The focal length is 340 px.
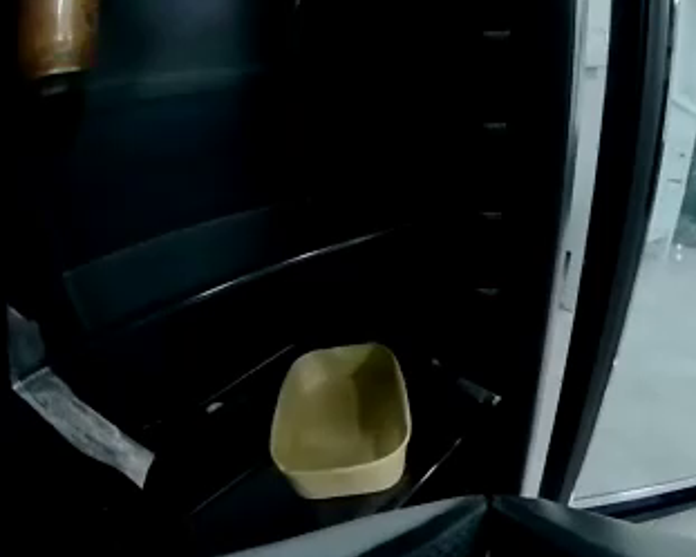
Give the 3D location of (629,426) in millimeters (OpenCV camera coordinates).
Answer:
(320, 172, 275)

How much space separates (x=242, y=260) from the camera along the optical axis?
37.0 cm

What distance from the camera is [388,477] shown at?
0.240m

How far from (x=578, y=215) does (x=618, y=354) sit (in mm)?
143

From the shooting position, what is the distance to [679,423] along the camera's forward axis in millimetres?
264

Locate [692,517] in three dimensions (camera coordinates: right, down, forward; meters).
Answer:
(0.517, 0.385, 0.259)

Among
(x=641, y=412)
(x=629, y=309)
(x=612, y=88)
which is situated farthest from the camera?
(x=641, y=412)

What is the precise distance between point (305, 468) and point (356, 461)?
0.141 ft

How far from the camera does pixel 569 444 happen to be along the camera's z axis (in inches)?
10.90

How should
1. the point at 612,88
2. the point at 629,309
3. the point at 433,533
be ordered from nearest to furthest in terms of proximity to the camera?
the point at 433,533 → the point at 612,88 → the point at 629,309

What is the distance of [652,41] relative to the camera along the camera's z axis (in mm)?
137

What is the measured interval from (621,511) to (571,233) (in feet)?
1.468

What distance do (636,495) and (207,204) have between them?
2.250ft

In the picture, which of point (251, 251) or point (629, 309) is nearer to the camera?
point (629, 309)

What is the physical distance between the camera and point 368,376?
35.3cm

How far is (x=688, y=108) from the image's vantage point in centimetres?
15.6

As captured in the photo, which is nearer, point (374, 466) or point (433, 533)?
point (433, 533)

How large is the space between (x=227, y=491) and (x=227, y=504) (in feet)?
0.045

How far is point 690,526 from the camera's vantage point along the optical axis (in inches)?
9.85

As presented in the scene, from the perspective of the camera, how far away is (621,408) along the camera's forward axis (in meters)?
0.264

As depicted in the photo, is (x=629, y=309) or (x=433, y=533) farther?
(x=629, y=309)

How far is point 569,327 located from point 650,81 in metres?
0.208

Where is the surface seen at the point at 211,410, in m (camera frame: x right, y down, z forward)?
(-0.156, 0.136, 0.369)
